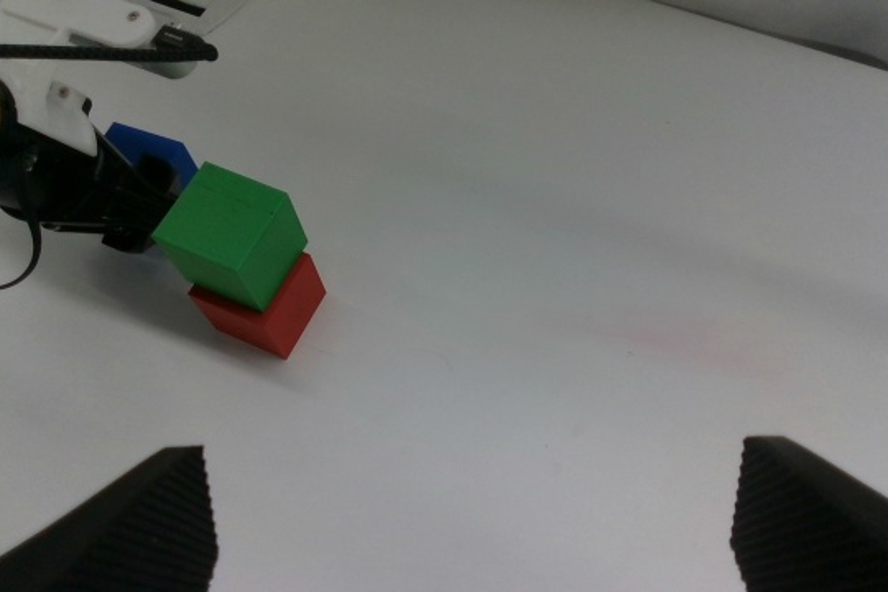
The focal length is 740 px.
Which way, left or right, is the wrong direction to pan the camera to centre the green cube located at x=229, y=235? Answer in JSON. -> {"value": "right"}
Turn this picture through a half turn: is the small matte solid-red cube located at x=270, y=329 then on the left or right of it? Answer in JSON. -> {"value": "right"}
